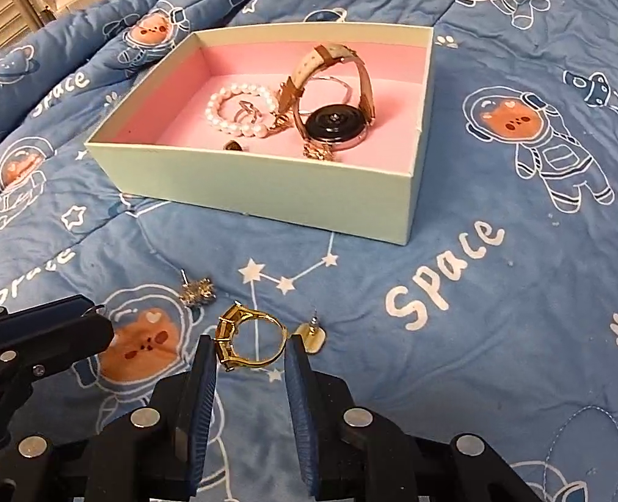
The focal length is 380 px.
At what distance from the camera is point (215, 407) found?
0.151 meters

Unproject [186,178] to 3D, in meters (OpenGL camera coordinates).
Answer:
(-0.067, 0.041, -0.198)

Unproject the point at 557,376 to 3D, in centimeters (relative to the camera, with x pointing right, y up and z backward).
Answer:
(11.3, -5.4, -13.3)

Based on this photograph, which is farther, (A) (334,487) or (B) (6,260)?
(B) (6,260)

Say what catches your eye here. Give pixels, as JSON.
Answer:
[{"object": "gold ring", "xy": [250, 341]}]

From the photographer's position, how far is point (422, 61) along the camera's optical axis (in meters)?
0.238

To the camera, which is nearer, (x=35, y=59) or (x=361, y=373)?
(x=361, y=373)

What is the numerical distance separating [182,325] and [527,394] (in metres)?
0.165

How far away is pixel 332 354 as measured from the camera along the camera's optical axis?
0.160 m

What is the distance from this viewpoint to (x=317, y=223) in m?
0.193

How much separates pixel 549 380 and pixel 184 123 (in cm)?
29.4

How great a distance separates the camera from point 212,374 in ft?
0.334

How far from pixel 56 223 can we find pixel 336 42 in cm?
24.9

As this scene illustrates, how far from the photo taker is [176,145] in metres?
0.260

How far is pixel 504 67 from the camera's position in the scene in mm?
251

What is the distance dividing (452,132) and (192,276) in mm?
180

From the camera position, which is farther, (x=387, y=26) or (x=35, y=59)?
(x=35, y=59)

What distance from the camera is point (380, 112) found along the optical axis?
9.55 inches
